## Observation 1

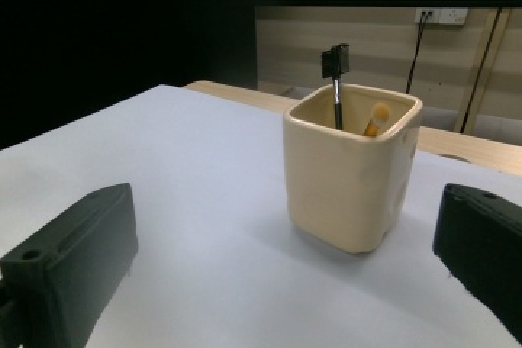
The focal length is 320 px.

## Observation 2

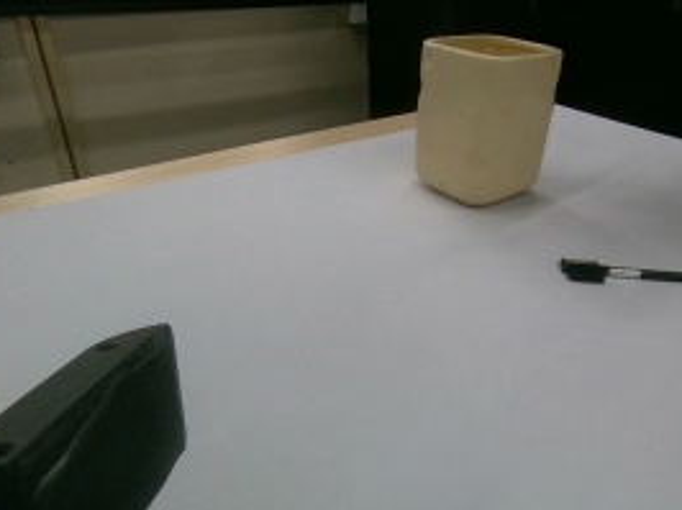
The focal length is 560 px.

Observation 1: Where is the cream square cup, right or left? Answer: Right
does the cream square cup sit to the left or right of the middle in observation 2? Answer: Right
